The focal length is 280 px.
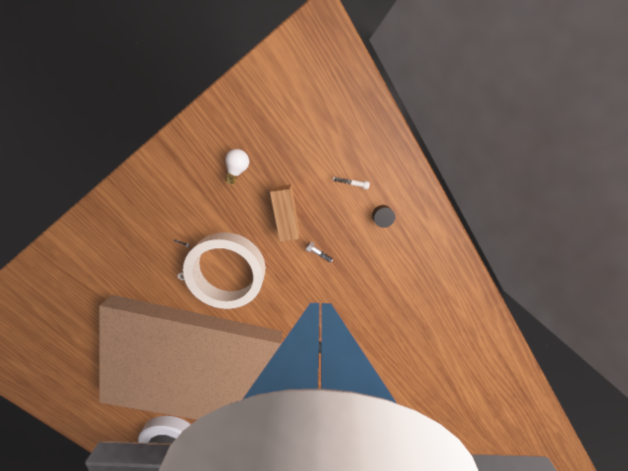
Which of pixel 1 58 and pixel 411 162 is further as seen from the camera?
pixel 1 58

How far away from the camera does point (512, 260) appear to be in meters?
0.991

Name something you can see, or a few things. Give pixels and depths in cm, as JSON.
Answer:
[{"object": "block", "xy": [285, 212], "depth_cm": 32.0}, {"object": "bolt", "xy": [352, 183], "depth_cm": 32.8}, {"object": "box", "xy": [177, 357], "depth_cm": 39.6}, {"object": "bulb", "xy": [235, 165], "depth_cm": 30.3}, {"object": "cap", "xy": [383, 216], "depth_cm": 33.7}]

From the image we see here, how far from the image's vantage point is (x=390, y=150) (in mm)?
323

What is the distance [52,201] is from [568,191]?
65.75 inches

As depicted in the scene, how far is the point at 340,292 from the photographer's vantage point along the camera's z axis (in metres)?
0.392

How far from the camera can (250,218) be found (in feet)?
1.150

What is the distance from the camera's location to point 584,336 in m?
0.831

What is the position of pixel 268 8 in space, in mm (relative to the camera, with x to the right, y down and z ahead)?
(-150, -748, 930)

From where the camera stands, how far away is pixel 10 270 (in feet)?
1.226

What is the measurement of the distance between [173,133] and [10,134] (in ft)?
4.165

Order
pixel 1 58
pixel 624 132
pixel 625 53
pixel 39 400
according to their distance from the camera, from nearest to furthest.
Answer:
pixel 625 53 < pixel 624 132 < pixel 39 400 < pixel 1 58

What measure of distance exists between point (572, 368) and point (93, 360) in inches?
83.22

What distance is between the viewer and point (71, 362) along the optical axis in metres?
0.432

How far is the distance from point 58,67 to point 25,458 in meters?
2.300

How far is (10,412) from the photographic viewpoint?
160.4cm

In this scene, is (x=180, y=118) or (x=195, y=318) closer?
(x=180, y=118)

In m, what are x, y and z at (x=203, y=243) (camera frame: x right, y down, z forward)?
(-0.131, 0.010, 0.336)
